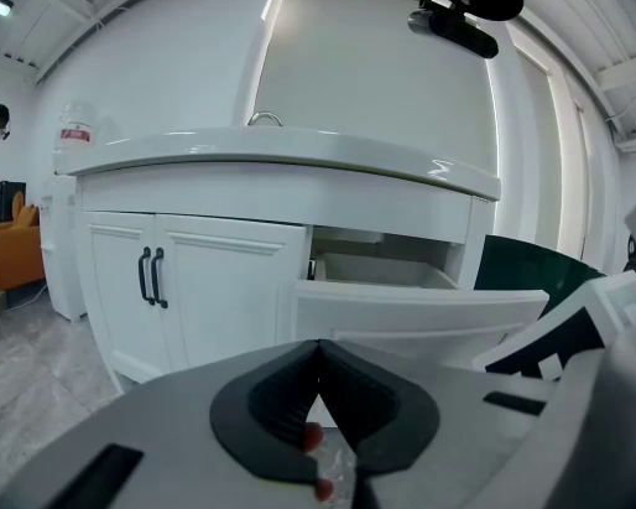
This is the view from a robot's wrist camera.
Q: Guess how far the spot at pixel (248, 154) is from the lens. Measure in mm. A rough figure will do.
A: 245 mm.
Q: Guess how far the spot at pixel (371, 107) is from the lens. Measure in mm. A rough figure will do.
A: 792 mm.
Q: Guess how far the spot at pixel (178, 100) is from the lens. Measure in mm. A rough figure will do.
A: 635 mm.
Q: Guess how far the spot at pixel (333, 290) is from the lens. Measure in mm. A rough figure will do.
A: 124 mm.
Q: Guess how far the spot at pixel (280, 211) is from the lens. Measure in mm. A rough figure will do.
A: 281 mm.
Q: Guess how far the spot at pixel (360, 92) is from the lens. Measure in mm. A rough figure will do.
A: 775 mm.
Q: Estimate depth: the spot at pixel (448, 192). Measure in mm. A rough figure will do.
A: 274 mm.
